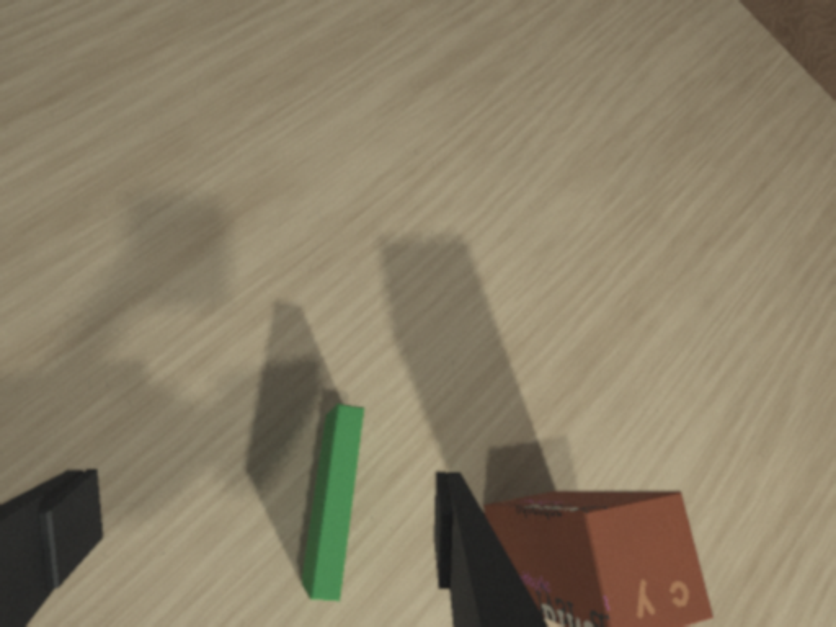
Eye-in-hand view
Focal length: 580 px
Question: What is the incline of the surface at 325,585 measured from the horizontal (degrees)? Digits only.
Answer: 0

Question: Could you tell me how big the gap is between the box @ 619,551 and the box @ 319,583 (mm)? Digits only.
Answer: 77

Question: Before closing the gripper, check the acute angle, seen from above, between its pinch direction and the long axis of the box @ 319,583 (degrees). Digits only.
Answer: 85

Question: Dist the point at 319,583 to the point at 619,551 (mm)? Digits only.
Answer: 120

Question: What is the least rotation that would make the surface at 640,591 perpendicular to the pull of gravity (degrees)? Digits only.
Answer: 0

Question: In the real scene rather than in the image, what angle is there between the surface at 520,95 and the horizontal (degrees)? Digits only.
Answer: 0

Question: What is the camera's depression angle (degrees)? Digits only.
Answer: 67

